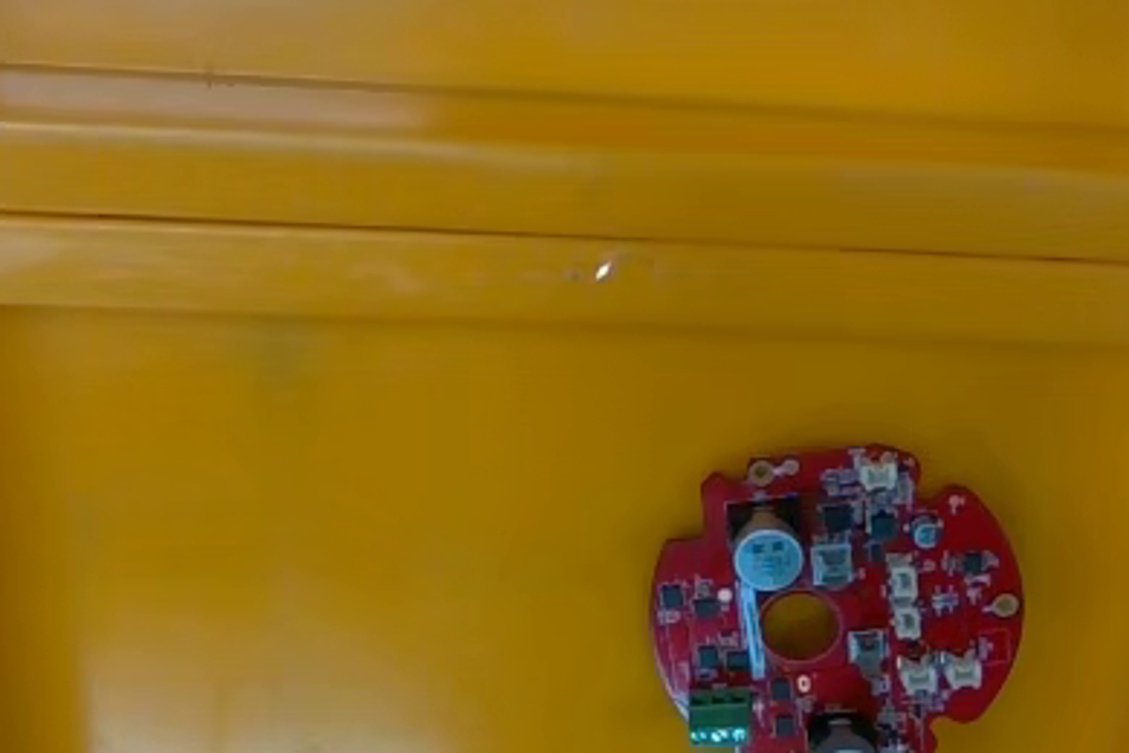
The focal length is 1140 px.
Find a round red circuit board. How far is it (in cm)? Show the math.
Pixel: (904, 612)
Edges: (652, 622), (1020, 622)
Apparent size = 1020 - 652 = 368 px
Actual size ≈ 9.0 cm
Distance = focal length · actual size / apparent size = 1140 · 9.0 / 368 = 27.9 cm
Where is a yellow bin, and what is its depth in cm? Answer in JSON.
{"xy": [348, 149], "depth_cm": 18.5}
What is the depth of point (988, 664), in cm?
28.1
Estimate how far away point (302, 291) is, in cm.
19.3
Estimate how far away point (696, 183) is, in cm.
19.0
